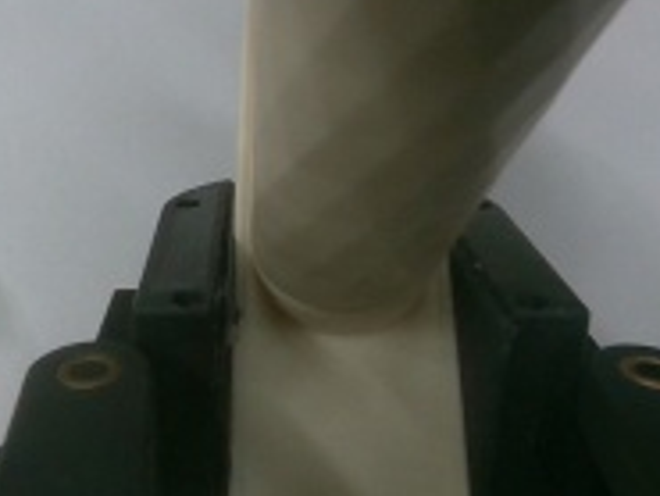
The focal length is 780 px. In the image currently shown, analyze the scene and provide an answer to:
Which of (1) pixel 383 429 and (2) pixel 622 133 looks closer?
(1) pixel 383 429

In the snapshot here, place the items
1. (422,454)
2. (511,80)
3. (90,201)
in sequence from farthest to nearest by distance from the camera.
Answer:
1. (90,201)
2. (422,454)
3. (511,80)

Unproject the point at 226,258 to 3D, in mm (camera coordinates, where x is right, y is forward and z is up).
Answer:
(-12, 90, -1)

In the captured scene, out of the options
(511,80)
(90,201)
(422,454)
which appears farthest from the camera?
(90,201)

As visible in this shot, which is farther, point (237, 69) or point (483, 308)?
point (237, 69)

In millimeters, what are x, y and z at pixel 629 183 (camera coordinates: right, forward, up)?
(75, 205, 17)

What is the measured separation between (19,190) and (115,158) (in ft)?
0.084

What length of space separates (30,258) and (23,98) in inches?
1.85

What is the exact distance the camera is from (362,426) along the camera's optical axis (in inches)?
3.28

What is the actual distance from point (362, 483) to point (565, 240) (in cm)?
13.2

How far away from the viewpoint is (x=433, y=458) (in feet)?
0.269

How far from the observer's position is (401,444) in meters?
0.082

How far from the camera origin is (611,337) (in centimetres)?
18.9

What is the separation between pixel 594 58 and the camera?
0.219m

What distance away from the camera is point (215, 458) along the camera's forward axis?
0.266 ft

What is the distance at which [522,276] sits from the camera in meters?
0.085

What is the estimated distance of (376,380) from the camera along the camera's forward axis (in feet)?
0.281

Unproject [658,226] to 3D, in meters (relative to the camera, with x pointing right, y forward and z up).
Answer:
(0.081, 0.201, 0.006)

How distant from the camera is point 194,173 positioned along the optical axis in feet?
0.644

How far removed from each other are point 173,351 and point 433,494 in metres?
0.030

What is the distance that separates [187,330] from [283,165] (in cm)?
2.1

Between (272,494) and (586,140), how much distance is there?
0.157 m
